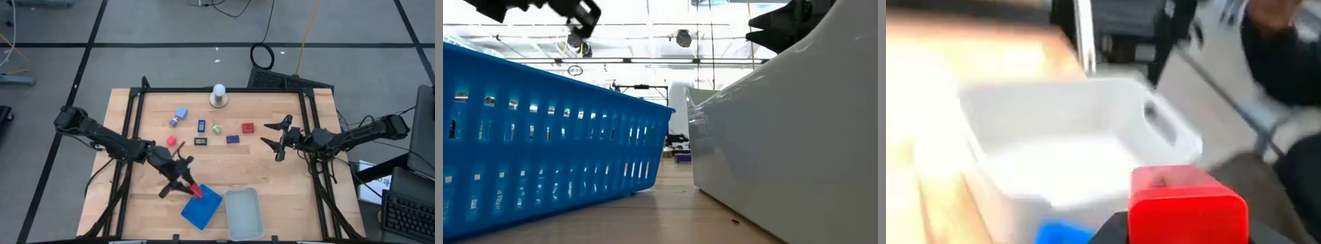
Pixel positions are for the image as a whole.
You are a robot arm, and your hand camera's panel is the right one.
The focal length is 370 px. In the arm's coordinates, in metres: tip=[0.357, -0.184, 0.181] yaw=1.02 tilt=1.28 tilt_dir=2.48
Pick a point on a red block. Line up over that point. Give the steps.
Red block: at (1188, 237)
Where the gripper would land: (1179, 225)
Offset right in the picture ≈ -0.007 m (as if seen from straight overhead; perspective puts the point's pixel right of the landing spot)
Offset up in the picture ≈ -0.019 m
Picture right, in the arm's axes = (cos(yaw), sin(yaw)) = (cos(1.02), sin(1.02)) = (0.523, 0.852)
Picture up, in the arm's axes = (-sin(yaw), cos(yaw)) = (-0.852, 0.523)
Move = offset right × picture right + offset up × picture up = -0.007 × (0.523, 0.852) + (-0.019) × (-0.852, 0.523) = (0.013, -0.016) m
Target = tip + move = (0.357, -0.184) + (0.013, -0.016) = (0.370, -0.200) m
Length of the move = √(0.013² + (-0.016)²) = 0.021 m
Lined up before the move (within 0.02 m)? 0.021 ≥ 0.02, so no
